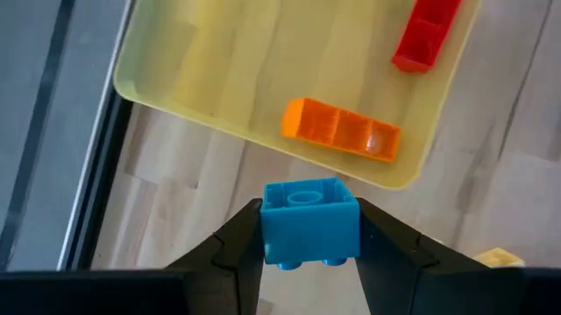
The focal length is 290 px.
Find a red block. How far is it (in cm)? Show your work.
Location: (424, 32)
Edges: (407, 25), (444, 40)
Size in pixels = √((444 - 407)² + (40 - 25)²) = 40 px
Actual size ≈ 3.1 cm
Depth = focal length · actual size / size in pixels = 290 · 3.1 / 40 = 22.5 cm
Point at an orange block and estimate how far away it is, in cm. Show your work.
Location: (341, 129)
Edges: (284, 113), (399, 144)
Size in pixels = √((399 - 284)² + (144 - 113)²) = 119 px
Actual size ≈ 9.9 cm
Depth = focal length · actual size / size in pixels = 290 · 9.9 / 119 = 24.1 cm
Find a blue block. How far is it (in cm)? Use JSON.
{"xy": [310, 221], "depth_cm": 8.9}
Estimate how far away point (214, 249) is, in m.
0.066
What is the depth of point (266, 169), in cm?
28.3
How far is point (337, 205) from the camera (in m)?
0.089
